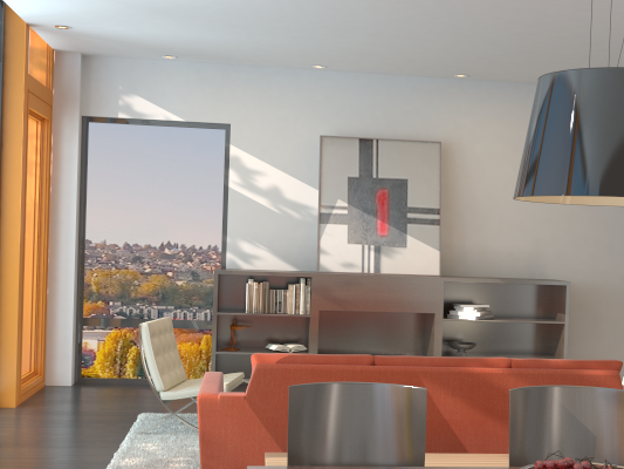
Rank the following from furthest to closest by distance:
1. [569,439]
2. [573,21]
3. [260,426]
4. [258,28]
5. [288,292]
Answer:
[288,292], [258,28], [573,21], [260,426], [569,439]

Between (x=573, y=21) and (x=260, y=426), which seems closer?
(x=260, y=426)

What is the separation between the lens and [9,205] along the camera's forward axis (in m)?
8.77

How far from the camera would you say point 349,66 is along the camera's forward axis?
10.0 m

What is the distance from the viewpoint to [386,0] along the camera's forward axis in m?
7.26

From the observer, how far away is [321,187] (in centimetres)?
1015

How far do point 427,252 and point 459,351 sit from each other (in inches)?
39.7

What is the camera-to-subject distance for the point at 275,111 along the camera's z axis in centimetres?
1035

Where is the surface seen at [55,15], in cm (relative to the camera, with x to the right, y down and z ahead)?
(-199, -171, 844)

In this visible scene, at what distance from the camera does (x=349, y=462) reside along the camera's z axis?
359 cm

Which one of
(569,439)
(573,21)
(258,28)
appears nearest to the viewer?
(569,439)

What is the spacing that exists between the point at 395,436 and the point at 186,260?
6.96 meters

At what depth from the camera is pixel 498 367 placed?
563 centimetres

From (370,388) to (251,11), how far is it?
189 inches

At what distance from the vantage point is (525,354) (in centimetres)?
1017

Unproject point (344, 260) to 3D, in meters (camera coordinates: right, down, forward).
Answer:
(0.32, 0.26, 10.03)

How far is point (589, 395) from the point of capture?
3673 millimetres

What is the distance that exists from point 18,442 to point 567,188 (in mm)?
5557

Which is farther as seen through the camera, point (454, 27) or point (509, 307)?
point (509, 307)

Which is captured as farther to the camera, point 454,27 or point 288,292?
point 288,292

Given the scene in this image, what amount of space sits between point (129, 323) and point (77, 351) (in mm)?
554

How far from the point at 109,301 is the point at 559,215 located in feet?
15.0

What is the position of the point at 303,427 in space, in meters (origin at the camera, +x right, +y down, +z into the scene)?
(-0.03, 0.66, 3.54)
